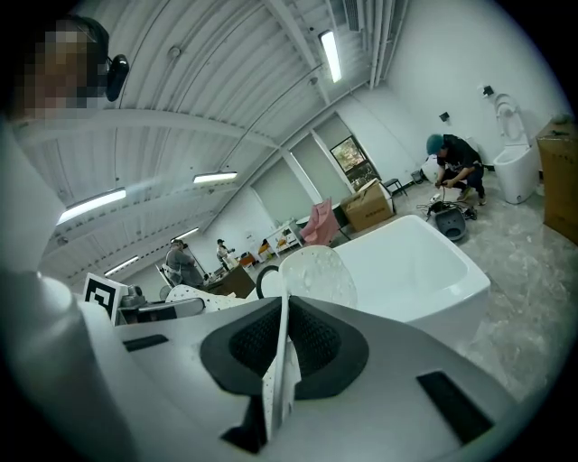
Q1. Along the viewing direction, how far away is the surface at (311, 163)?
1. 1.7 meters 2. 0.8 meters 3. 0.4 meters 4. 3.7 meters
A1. 4

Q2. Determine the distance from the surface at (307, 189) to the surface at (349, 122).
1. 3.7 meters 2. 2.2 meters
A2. 2

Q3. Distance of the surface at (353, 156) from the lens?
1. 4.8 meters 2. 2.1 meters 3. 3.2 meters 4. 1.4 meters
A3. 3

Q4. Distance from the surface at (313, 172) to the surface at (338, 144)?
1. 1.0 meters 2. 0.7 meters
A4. 1

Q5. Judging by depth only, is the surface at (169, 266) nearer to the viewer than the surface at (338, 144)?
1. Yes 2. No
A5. 1

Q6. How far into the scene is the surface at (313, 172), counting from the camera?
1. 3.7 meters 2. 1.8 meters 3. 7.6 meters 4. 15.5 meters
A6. 1

